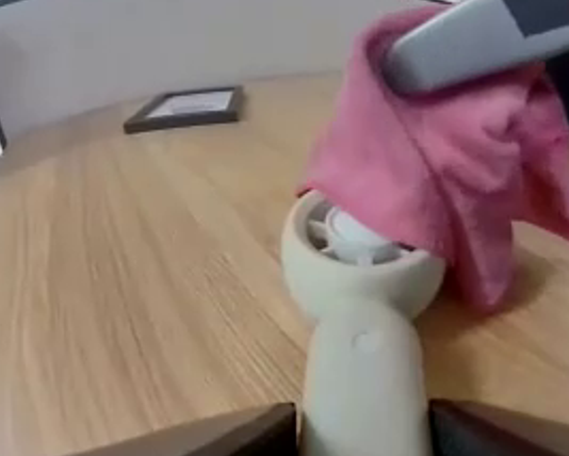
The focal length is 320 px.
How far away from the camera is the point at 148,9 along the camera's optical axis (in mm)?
576

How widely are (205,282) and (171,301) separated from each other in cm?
2.1

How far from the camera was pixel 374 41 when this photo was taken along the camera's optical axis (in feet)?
0.385

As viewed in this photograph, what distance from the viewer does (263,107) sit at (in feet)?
1.658

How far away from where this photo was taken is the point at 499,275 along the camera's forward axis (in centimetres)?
12.8

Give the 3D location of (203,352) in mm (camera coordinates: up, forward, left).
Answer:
(-54, 139, 37)

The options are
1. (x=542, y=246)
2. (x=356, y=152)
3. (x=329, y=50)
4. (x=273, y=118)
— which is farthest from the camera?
(x=329, y=50)

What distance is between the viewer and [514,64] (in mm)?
90

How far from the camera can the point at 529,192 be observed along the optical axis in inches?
5.32

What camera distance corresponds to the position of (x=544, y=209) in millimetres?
136

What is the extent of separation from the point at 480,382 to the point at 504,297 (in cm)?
5.8

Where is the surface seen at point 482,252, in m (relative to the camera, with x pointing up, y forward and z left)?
(-0.010, 0.126, -0.088)

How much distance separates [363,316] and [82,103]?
713mm

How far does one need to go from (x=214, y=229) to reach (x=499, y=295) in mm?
179

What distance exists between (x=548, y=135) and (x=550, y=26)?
5.6cm

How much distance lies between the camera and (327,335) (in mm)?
103

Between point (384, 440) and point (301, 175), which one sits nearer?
point (384, 440)

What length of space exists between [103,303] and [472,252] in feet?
0.627

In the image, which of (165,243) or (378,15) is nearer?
(165,243)

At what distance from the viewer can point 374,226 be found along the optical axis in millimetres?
128

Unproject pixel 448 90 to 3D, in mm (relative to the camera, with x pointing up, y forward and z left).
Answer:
(57, 114, -63)

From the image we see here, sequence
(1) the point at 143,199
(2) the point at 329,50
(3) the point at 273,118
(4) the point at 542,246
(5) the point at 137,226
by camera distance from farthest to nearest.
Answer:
(2) the point at 329,50 → (3) the point at 273,118 → (1) the point at 143,199 → (5) the point at 137,226 → (4) the point at 542,246

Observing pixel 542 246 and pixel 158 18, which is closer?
pixel 542 246
